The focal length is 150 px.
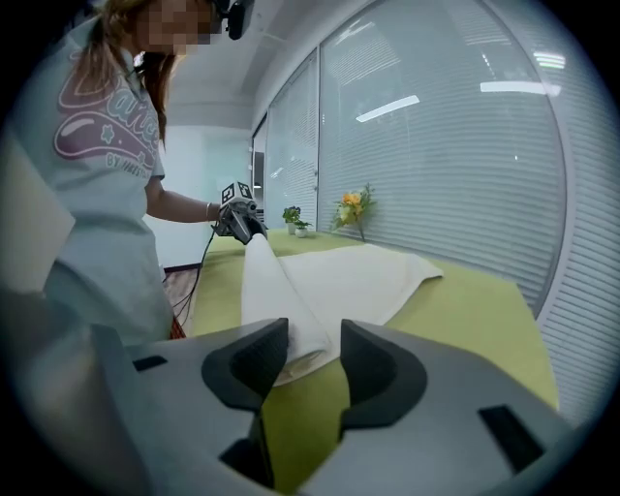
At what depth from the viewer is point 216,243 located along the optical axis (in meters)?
0.562

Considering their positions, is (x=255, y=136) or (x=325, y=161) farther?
(x=255, y=136)

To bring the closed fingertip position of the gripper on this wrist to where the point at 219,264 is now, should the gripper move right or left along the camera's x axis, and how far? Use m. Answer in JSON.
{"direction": "left", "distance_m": 0.228}

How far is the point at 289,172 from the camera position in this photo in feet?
3.819

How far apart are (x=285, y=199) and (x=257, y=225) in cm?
92.8

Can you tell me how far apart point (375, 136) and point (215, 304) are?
773 millimetres

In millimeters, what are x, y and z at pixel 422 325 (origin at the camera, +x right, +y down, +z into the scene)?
(138, 99, 144)

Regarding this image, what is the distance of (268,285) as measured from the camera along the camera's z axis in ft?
0.555

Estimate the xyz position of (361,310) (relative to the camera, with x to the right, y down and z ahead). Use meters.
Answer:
(0.063, 0.081, 0.172)

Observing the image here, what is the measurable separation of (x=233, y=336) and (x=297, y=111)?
1477 millimetres

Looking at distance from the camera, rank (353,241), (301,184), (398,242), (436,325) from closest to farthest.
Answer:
1. (436,325)
2. (398,242)
3. (353,241)
4. (301,184)

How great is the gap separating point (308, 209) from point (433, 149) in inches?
30.37

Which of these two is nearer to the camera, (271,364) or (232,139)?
(271,364)

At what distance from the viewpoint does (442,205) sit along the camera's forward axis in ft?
1.220

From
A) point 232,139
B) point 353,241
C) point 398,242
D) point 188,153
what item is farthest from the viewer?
point 232,139

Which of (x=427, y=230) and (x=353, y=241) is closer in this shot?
(x=427, y=230)

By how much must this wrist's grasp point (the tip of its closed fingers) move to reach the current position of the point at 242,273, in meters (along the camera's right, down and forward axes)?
(-0.140, 0.003, 0.182)

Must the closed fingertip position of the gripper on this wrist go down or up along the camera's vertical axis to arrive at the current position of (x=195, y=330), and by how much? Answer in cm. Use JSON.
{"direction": "down", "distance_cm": 4.4}

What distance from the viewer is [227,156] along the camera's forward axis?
205.1 centimetres

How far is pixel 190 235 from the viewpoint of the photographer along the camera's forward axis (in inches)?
78.94

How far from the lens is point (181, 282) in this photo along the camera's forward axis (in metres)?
1.676

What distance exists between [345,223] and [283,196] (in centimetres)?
83.1

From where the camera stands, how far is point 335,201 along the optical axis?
772 mm

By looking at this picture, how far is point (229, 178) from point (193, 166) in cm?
64.6

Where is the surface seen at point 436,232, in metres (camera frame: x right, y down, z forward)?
(0.413, -0.050, 0.400)

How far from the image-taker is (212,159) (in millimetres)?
1936

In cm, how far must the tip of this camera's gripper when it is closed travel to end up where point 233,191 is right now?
38.7
